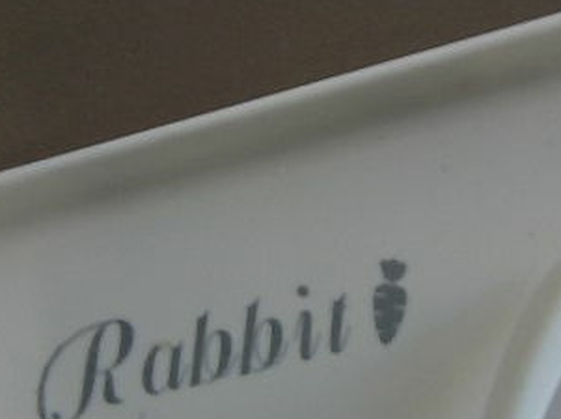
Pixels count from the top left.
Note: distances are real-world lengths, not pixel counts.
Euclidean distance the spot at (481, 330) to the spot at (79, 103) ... 10 cm
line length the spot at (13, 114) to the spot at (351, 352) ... 9 cm
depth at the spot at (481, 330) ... 17 cm
